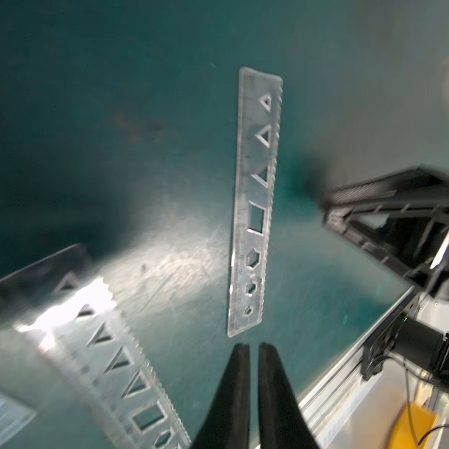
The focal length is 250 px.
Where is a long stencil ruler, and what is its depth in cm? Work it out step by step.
Pixel: (260, 86)
Edge pixels: (248, 328), (261, 72)
Span in pixels = sqrt((261 - 248)^2 + (328 - 72)^2) = 256 px
Actual span: about 15.9 cm
Distance = focal length * actual span / span in pixels = 250 * 15.9 / 256 = 15.5 cm
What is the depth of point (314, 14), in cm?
15.9
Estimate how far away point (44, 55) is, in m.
0.09
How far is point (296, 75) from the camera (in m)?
0.16
